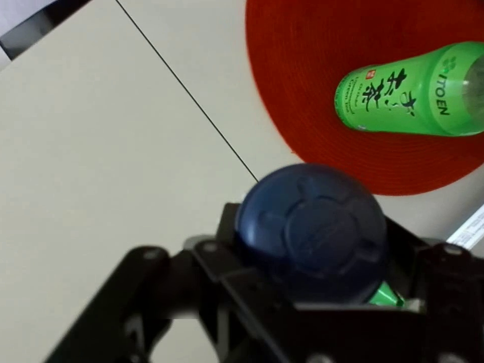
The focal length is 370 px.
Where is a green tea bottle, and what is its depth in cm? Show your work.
Position in the image: (413, 95)
Endpoints: (444, 46), (444, 136)
Size in pixels = 136 - 46 = 90 px
Real size ≈ 6.2 cm
Depth = focal length · real size / size in pixels = 370 · 6.2 / 90 = 25.5 cm
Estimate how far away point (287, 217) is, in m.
0.132
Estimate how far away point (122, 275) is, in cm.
10.5
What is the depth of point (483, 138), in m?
0.432
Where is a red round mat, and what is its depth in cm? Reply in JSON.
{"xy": [292, 65], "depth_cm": 38.2}
